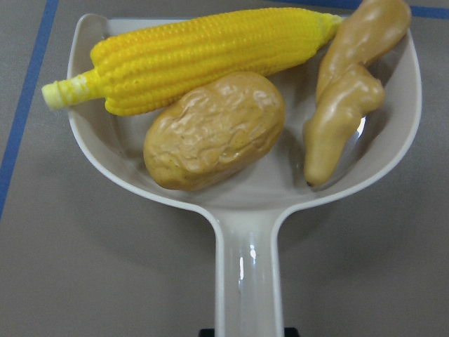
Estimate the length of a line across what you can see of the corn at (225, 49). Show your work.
Real size ≈ 20.2 cm
Endpoints: (44, 95), (340, 21)
Size in pixels = √((340 - 44)² + (95 - 21)²) = 305 px
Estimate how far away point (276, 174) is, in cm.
23.3
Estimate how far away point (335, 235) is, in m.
0.226
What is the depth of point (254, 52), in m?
0.203
